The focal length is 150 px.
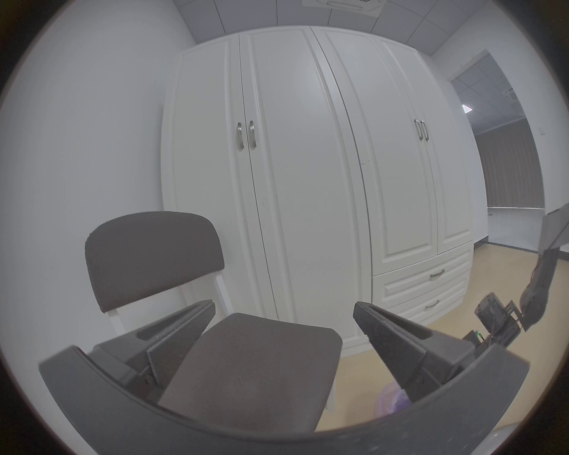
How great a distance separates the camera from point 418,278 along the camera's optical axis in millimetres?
552

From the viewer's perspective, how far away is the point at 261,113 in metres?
0.501

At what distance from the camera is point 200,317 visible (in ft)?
0.244

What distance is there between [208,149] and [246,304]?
2.048 feet

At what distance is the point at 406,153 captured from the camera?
0.510 m

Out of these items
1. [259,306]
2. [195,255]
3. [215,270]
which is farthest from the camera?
[259,306]

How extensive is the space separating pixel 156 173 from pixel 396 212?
1224 mm

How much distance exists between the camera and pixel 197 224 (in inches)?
17.15

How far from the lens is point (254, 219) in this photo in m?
0.534

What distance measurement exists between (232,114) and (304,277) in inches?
27.02

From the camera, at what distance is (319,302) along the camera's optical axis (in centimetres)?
56.1

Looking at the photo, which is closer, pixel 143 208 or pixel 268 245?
pixel 268 245

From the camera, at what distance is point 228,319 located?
1.435 ft

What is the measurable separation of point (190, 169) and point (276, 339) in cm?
63.9

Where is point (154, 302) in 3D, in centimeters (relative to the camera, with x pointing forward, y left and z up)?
(54.8, 62.3, -36.0)

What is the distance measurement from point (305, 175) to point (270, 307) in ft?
1.701

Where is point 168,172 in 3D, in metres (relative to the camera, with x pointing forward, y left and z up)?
(0.520, 0.478, 0.229)

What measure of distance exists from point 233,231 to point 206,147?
1.124 feet

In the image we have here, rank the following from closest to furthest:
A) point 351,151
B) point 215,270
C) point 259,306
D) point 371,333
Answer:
1. point 371,333
2. point 215,270
3. point 351,151
4. point 259,306

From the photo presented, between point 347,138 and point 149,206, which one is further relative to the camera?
point 149,206

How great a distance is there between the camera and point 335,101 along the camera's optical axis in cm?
49.4

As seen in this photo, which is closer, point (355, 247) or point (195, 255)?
point (195, 255)

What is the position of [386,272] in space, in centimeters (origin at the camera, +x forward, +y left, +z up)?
(55.2, -42.4, -18.6)
